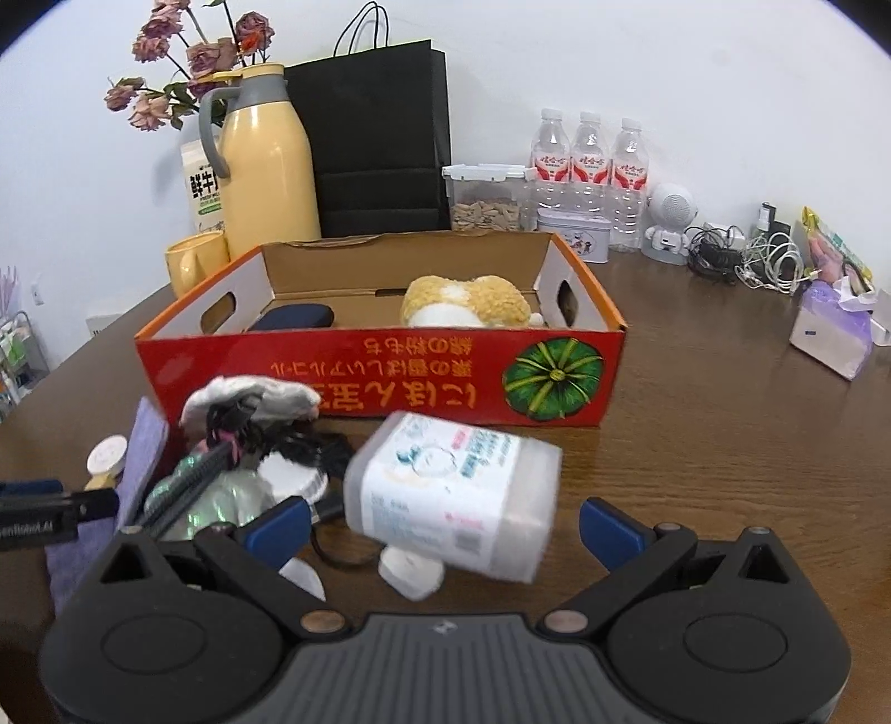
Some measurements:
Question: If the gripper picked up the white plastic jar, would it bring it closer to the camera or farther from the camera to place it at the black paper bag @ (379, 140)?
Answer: farther

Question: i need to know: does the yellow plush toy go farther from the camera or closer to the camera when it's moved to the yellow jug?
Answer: farther

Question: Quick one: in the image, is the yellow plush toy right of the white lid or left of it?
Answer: right

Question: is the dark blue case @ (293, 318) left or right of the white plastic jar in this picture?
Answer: left

